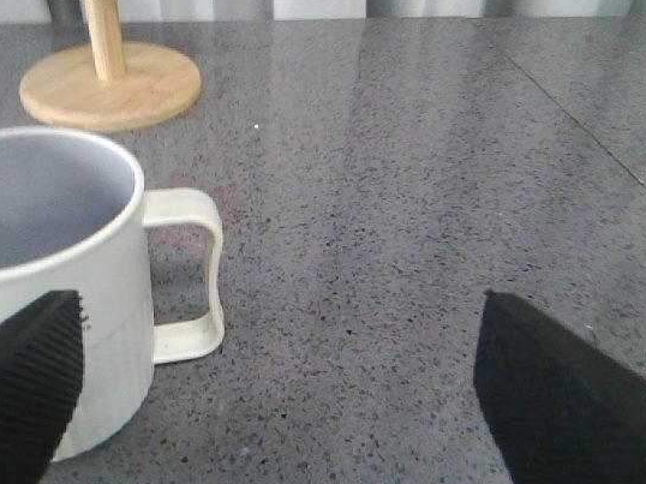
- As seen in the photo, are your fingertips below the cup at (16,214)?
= yes
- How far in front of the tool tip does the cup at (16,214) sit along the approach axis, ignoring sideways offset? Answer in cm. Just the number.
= 11
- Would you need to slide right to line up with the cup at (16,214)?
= no
